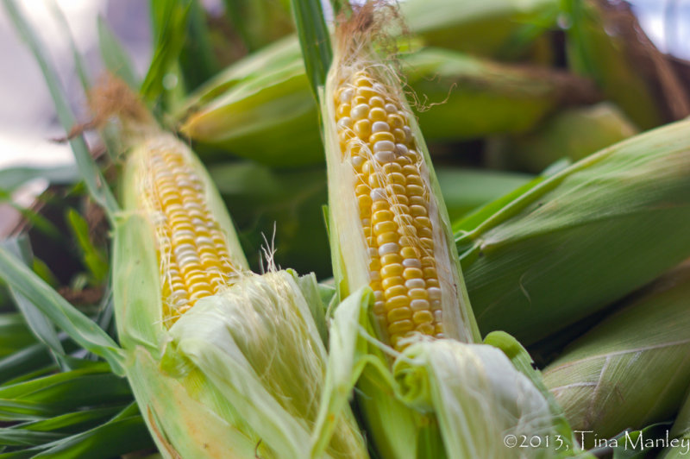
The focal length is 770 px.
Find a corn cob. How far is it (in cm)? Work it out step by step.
Location: (429, 71)
Edge pixels: (184, 119), (587, 88)
Apparent size = √((587 - 184)² + (119 - 88)²) = 404 px
Real size ≈ 22.0 cm
Distance from the camera = focal length · real size / apparent size = 770 · 22.0 / 404 = 41.9 cm
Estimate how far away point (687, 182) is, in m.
0.32
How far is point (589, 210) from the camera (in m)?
0.31
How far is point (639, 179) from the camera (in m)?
0.32
